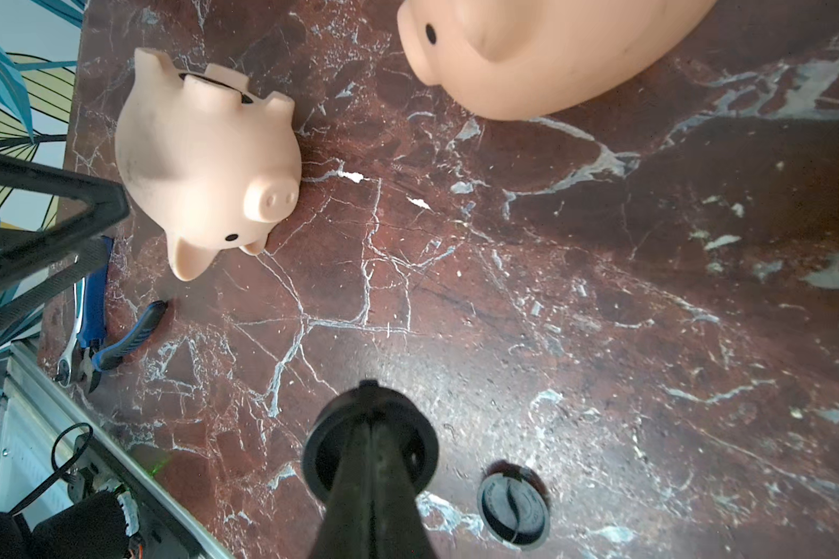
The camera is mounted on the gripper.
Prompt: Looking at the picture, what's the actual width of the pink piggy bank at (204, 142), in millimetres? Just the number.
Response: 109

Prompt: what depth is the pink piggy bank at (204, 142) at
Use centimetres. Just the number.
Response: 19.4

